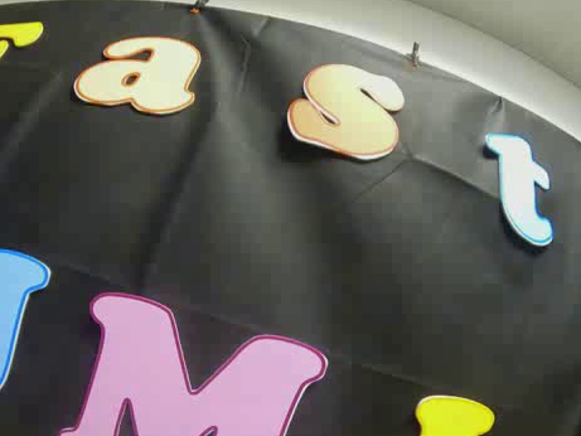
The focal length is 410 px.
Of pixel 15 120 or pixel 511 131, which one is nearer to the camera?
pixel 15 120

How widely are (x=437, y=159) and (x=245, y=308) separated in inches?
20.47

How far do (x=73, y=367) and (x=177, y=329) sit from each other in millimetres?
209

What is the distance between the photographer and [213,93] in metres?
0.783

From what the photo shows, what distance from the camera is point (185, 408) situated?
1.790 feet

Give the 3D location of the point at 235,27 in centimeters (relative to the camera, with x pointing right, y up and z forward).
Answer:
(-10.7, 53.2, 87.1)

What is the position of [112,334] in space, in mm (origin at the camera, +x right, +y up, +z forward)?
(-282, -204, 569)

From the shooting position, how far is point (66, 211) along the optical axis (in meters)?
0.651

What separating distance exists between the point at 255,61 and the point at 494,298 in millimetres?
741

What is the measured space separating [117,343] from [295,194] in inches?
16.45

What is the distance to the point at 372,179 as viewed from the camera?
0.743m

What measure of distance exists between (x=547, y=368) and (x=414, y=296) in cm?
40.5

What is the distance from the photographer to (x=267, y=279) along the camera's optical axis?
65.2cm

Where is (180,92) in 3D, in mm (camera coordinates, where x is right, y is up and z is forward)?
(-216, 311, 800)

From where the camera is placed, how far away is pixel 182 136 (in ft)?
2.437

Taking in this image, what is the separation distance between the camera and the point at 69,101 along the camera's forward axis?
2.341ft

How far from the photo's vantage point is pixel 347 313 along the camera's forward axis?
2.135ft

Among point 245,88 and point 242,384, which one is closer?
point 242,384

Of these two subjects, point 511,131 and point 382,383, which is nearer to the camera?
point 382,383

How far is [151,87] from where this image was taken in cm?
79.2

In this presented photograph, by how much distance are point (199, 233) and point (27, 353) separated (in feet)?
1.268
